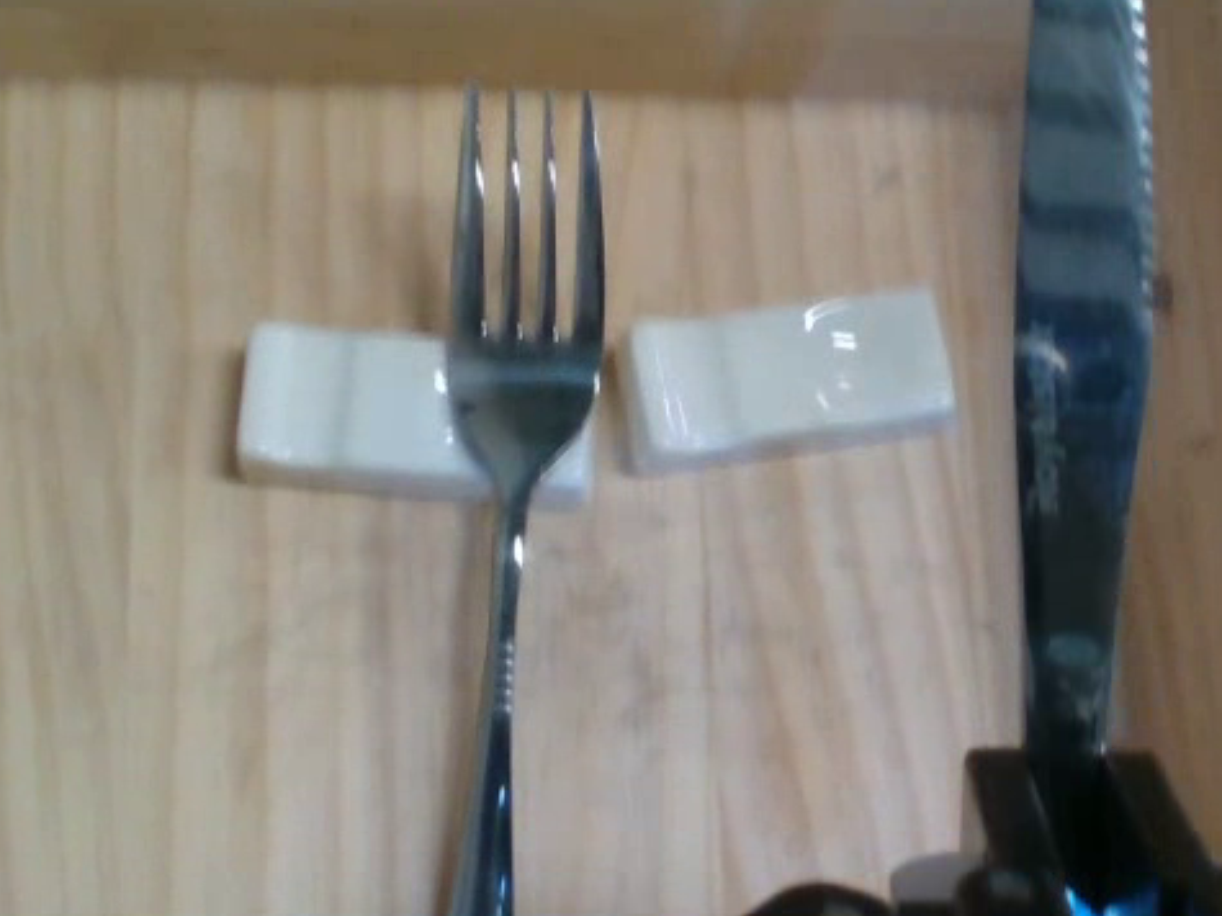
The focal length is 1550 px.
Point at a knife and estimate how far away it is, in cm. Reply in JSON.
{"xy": [1081, 456], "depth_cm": 17.0}
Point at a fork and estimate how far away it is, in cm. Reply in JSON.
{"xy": [510, 572], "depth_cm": 34.0}
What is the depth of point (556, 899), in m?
0.345
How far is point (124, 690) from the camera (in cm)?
33.8
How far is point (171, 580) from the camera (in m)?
0.344
